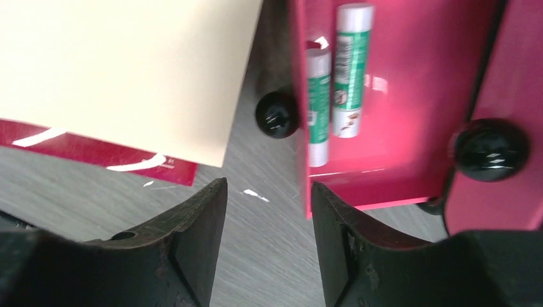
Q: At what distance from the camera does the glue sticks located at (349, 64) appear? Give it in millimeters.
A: 169 mm
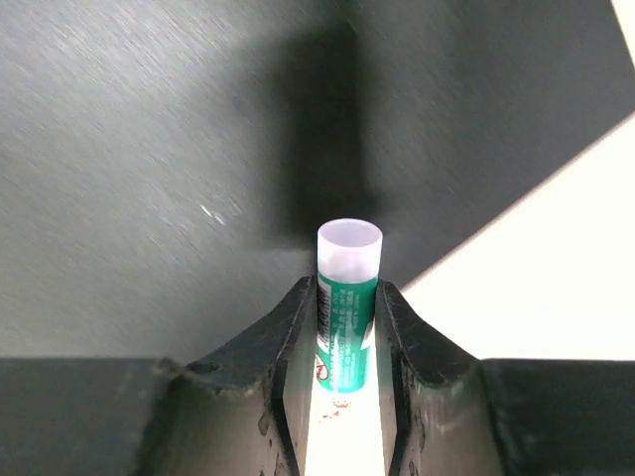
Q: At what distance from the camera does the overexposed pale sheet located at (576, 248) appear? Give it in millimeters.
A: 181 mm
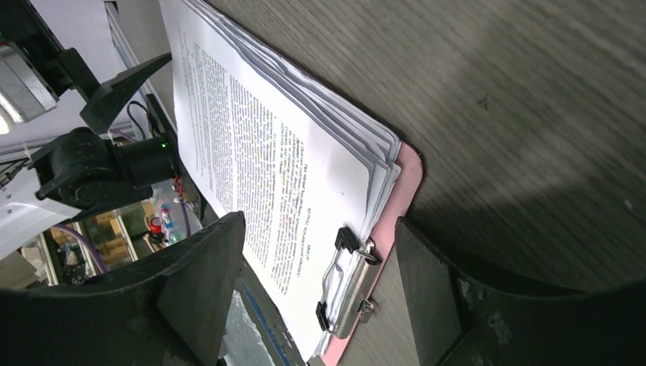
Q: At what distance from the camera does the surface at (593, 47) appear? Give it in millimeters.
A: 79 mm
